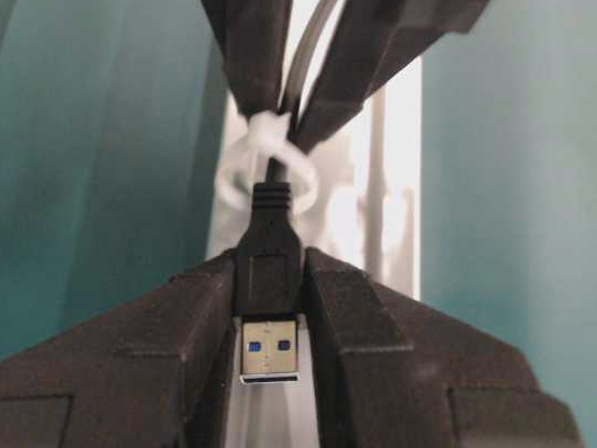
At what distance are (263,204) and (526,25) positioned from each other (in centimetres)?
15.5

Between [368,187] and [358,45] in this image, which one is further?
[368,187]

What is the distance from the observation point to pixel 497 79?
25.4 cm

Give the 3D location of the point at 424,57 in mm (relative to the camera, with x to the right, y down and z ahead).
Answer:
(46, -60, 255)

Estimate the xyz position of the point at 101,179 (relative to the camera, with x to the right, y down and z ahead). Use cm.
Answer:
(-6.4, -1.4, 22.7)

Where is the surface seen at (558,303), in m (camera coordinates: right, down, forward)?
(0.082, 0.025, 0.222)

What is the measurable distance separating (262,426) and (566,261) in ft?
0.38

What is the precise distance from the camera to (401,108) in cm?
22.2

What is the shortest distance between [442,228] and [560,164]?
5.0cm

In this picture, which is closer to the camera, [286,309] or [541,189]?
[286,309]

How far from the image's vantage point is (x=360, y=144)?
0.707 feet

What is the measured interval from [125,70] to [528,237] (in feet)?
0.49

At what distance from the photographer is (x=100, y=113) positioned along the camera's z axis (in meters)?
0.24

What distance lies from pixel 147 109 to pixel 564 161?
0.14 meters

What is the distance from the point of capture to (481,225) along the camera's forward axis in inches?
9.09

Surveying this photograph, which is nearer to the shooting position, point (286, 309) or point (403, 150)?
point (286, 309)

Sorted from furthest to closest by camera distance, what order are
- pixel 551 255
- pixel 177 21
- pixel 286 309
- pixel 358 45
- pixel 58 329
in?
pixel 177 21
pixel 551 255
pixel 58 329
pixel 286 309
pixel 358 45

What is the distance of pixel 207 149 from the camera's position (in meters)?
0.23

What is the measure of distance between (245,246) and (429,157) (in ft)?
0.34

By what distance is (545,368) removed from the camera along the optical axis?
8.42 inches

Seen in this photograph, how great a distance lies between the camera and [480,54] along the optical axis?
0.26m

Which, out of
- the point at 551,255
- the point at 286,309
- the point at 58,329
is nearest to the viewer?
the point at 286,309

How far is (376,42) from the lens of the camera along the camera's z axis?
0.12 metres
